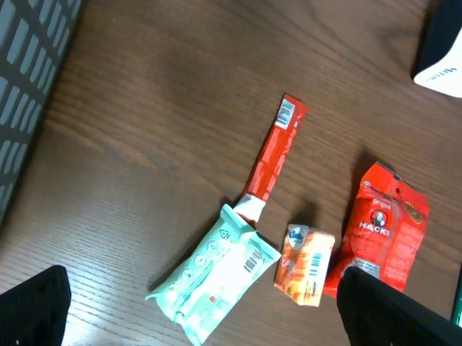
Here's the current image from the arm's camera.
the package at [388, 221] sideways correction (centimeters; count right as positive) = +20
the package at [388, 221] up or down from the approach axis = down
